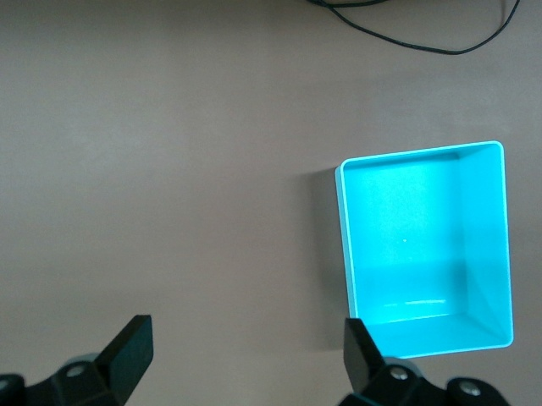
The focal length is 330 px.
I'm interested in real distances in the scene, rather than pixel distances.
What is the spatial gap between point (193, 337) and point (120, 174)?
0.33 metres

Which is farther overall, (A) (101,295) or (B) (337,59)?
(A) (101,295)

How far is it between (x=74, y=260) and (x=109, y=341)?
165 millimetres

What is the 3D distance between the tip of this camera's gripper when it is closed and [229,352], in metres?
0.51

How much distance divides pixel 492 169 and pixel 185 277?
1.774ft

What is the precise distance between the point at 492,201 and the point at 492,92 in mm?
202

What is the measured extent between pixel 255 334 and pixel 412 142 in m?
0.45

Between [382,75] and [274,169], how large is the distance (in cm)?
24.6

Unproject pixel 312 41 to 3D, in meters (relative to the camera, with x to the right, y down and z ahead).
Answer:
(0.068, -0.278, 0.558)

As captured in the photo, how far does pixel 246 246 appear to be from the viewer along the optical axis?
1.947 feet

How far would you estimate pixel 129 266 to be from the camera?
59.8cm

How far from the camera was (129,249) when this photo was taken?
59.5 cm

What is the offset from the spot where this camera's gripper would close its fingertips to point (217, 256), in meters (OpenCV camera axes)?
(-0.091, 0.035, 0.432)

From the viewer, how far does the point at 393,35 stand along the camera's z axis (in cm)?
55.6

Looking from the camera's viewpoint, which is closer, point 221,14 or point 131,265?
point 221,14

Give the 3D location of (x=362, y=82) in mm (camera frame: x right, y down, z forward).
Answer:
(155, -211, 564)

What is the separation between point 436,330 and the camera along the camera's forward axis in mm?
564

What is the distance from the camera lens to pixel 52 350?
61.4 centimetres

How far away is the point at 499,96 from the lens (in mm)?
565

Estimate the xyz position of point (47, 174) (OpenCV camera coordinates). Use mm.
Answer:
(-404, -53, 582)

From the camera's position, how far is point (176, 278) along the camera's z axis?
0.60 meters

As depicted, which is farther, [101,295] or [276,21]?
[101,295]

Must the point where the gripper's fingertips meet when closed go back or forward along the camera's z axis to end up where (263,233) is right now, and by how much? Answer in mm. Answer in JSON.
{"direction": "forward", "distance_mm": 427}

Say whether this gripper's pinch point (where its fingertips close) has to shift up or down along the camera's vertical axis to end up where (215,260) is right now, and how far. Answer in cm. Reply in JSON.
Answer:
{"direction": "down", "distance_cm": 4.3}

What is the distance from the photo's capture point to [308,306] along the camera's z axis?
0.60 metres
